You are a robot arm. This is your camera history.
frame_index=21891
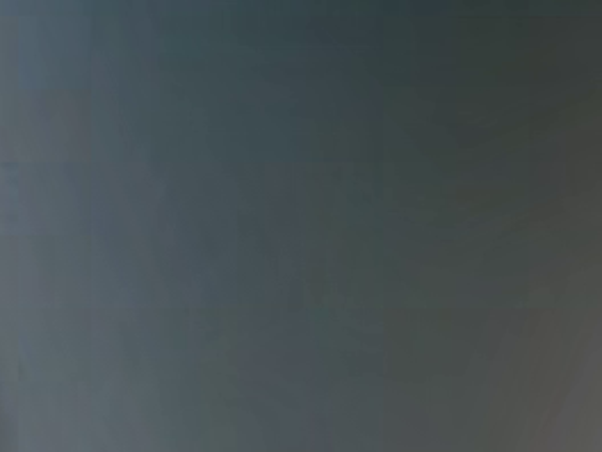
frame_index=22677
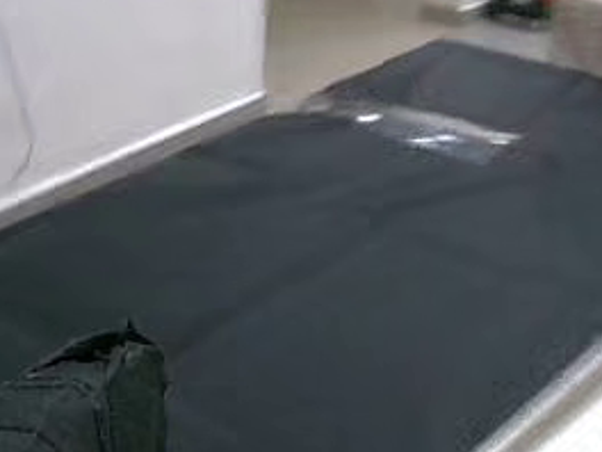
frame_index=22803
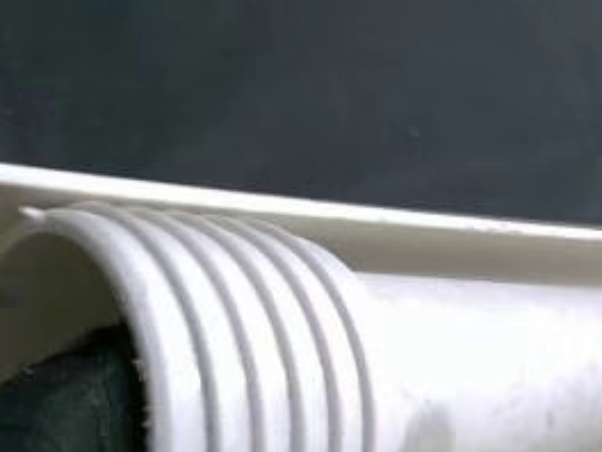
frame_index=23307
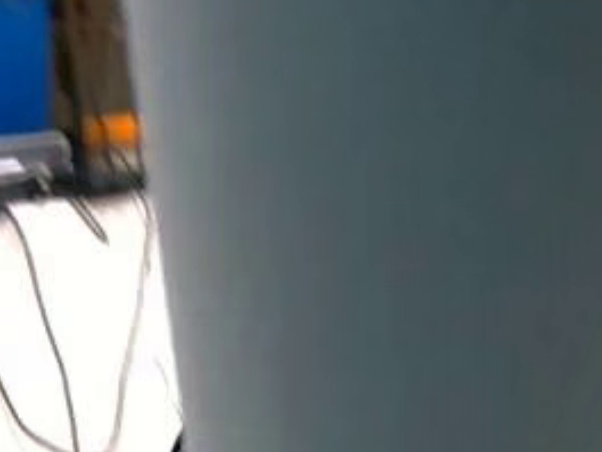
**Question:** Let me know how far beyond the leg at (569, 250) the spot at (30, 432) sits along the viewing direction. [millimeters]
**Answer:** That's about 1076 millimeters.

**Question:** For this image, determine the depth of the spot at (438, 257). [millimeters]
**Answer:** 43 millimeters or so.

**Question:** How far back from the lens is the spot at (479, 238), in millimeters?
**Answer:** Maybe 42 millimeters.

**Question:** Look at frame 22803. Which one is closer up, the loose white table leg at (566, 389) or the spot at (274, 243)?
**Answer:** the spot at (274, 243)

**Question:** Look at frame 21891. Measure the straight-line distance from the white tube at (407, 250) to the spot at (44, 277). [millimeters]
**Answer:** The distance is about 34 millimeters.

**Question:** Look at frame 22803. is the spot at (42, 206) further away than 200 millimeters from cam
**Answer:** no

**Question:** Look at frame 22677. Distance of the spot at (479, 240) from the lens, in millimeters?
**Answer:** Somewhere near 481 millimeters.

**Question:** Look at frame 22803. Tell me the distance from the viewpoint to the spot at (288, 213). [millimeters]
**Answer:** Maybe 125 millimeters.

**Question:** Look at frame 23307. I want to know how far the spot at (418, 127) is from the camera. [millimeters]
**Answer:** I'd say 41 millimeters.

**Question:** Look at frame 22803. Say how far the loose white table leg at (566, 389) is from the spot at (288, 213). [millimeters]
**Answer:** Just about 49 millimeters.

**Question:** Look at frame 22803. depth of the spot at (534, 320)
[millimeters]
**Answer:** About 132 millimeters.

